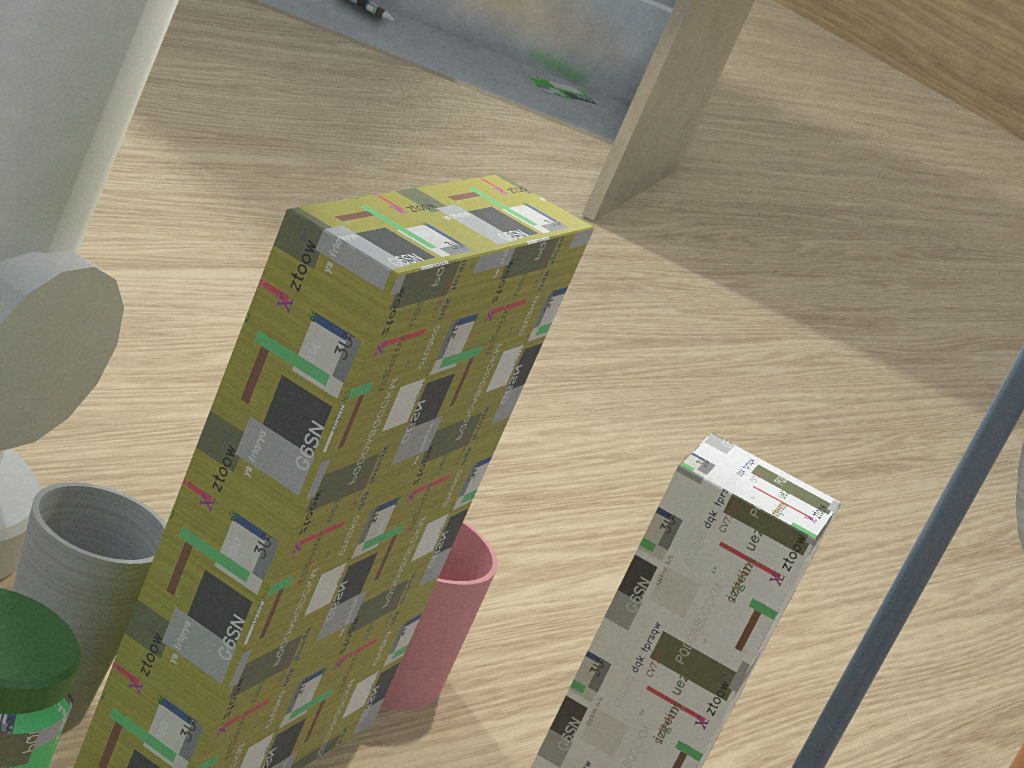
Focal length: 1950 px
**Find the distance between the box @ [334, 473] and the camera.
[A] 32 inches [B] 17 inches**
[A]

**Find the distance between the cup @ [86, 576] and the camera.
[A] 156 inches [B] 34 inches [C] 73 inches**
[B]

**Find the distance between the surface at [435, 752] and the camera.
[A] 25 inches [B] 41 inches [C] 16 inches [D] 10 inches**
[B]

**Find the distance between the surface at [200, 42] and the camera.
[A] 115 inches [B] 81 inches**
[B]

**Find the distance between the surface at [99, 590] and the camera.
[A] 12 inches [B] 59 inches [C] 35 inches [D] 20 inches**
[C]

**Find the distance between the surface at [291, 69] and the camera.
[A] 362 inches [B] 83 inches [C] 173 inches**
[B]

**Distance between the surface at [200, 42] and the cup @ [86, 576] please
[A] 12 inches [B] 25 inches [C] 50 inches [D] 100 inches**
[C]

